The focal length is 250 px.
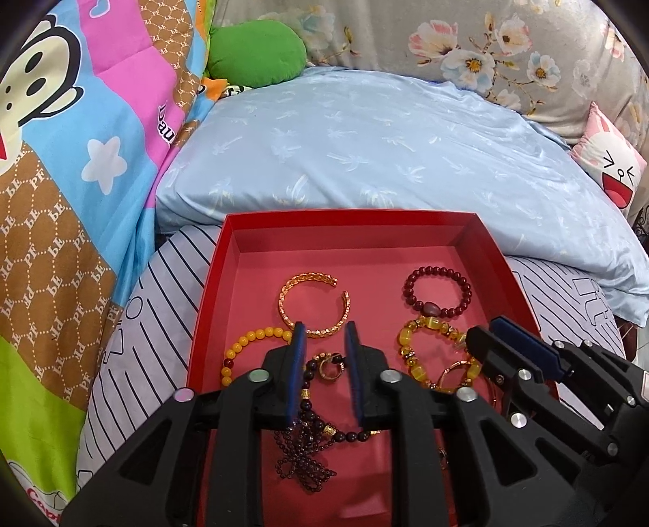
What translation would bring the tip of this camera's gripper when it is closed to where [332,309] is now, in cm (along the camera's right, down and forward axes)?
(0.7, 0.2, 6.8)

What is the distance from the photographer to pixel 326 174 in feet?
0.84

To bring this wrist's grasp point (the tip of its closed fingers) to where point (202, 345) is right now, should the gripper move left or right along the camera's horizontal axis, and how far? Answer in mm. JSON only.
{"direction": "left", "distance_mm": 76}

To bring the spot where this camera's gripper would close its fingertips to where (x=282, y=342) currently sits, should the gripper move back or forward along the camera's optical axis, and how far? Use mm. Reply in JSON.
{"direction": "forward", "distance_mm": 50}

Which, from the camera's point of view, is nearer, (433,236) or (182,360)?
(182,360)

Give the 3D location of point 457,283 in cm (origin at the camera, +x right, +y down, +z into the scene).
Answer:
(12.8, 1.9, 21.6)

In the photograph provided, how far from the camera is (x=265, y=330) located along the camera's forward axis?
18.0cm

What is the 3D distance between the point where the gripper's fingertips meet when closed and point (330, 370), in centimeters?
5.5

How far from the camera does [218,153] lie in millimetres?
294

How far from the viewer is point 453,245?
243 millimetres

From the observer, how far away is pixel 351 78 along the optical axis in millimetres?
637

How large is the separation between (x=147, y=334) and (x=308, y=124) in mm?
364

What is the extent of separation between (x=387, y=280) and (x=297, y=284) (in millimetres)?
80

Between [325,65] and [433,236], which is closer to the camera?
[433,236]

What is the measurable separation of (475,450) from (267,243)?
0.709 feet

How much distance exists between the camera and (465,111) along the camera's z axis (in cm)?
53.9

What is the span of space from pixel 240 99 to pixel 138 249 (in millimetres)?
451

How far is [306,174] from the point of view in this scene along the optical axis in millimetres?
254

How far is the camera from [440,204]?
9.50 inches

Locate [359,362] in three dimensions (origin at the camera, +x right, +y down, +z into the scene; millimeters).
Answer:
(13, 36, 86)

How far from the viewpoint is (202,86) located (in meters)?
0.39

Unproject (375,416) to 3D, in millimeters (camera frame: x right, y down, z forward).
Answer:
(16, 47, 64)

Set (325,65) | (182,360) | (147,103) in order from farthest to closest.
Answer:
(325,65), (147,103), (182,360)

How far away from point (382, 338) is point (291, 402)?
13.1 centimetres

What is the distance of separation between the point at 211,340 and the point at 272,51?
2.630ft

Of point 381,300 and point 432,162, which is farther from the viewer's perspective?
point 432,162

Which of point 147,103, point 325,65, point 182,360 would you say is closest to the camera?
point 182,360
